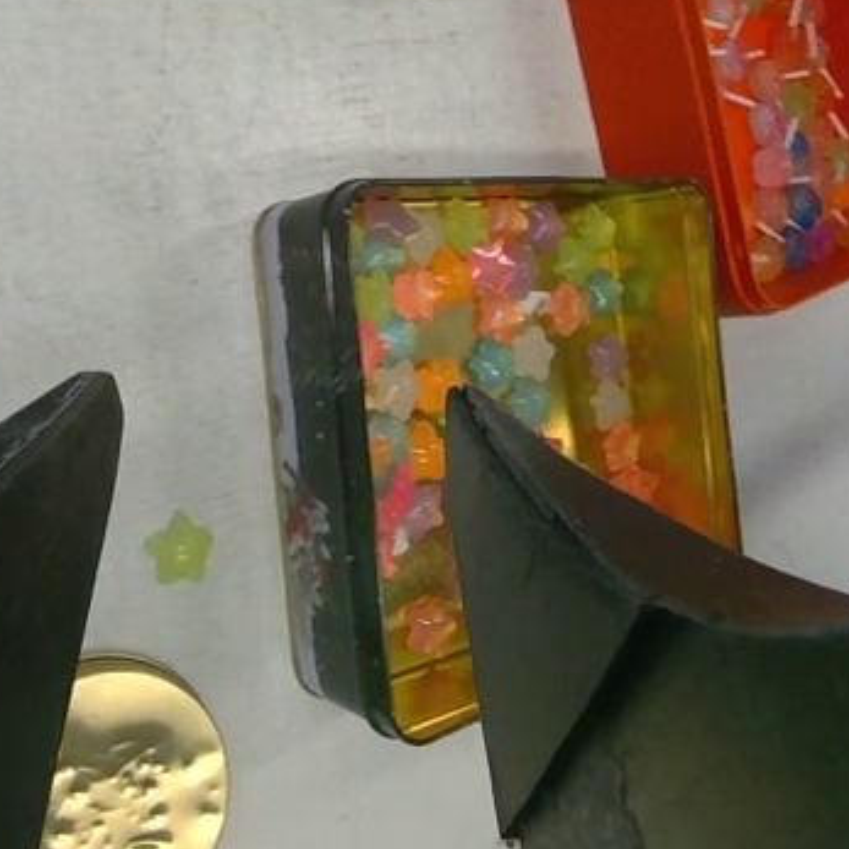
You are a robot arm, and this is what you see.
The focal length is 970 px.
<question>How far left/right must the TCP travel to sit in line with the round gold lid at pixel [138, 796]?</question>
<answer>4.5 centimetres left.</answer>
